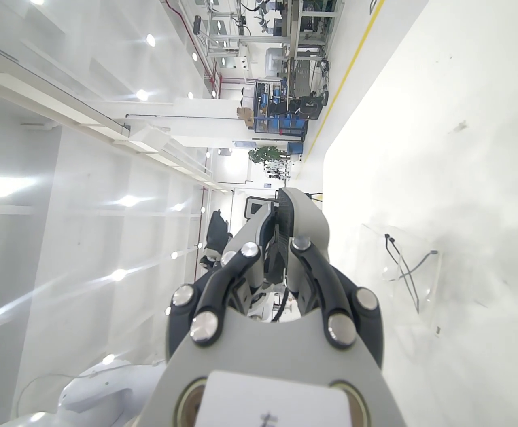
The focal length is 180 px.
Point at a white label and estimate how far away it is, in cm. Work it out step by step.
Pixel: (234, 399)
Opposite edges: (202, 398), (347, 398)
Size in pixels = 347 - 202 = 145 px
True size ~ 3.6 cm
Distance = focal length * true size / size in pixels = 180 * 3.6 / 145 = 4.5 cm
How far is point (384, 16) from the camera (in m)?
1.537
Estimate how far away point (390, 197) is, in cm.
27.4
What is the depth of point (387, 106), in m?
0.300
